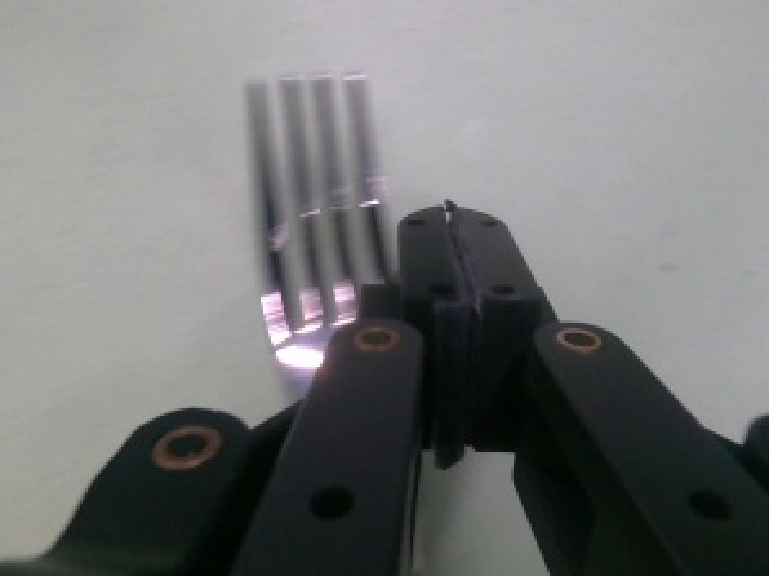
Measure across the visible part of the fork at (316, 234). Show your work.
Real size ≈ 2.3 cm
Edges: (262, 238), (383, 230)
Apparent size = sqrt((383 - 262)^2 + (238 - 230)^2) = 121 px
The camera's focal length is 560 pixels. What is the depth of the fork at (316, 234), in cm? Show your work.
Distance = focal length * real size / apparent size = 560 * 2.3 / 121 = 10.6 cm
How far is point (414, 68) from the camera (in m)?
0.115
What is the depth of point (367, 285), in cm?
9.1
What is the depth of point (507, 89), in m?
0.118
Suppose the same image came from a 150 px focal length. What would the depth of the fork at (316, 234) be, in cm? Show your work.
Distance = focal length * real size / apparent size = 150 * 2.3 / 121 = 2.9 cm
